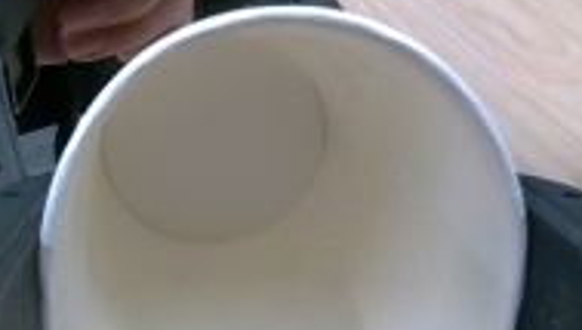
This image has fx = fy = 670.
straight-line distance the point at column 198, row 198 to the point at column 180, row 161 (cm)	1.2
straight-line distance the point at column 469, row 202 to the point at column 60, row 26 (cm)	15.0
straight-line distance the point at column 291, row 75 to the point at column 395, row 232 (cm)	4.1
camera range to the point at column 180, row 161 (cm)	15.1
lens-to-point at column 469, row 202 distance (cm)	9.8
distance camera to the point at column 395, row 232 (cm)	12.3
